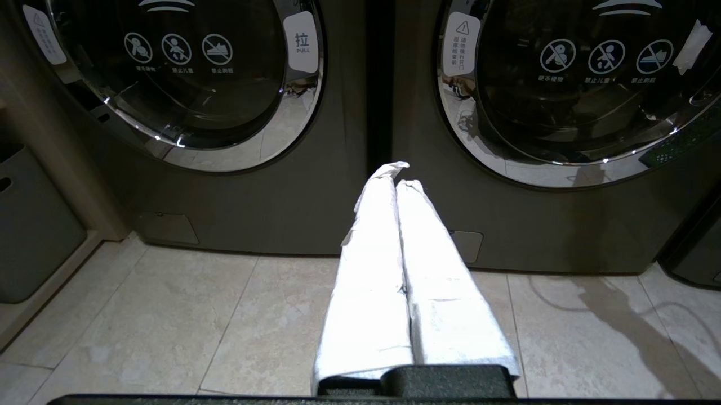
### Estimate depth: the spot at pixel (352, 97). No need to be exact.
71 centimeters

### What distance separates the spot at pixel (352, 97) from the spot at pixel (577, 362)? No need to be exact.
73 centimeters

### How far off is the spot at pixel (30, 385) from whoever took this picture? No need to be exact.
78 centimeters

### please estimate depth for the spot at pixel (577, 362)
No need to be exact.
78 centimeters

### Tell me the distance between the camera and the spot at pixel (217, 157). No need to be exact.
80 centimeters

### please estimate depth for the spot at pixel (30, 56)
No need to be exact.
72 centimeters

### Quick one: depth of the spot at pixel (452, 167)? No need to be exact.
76 centimeters

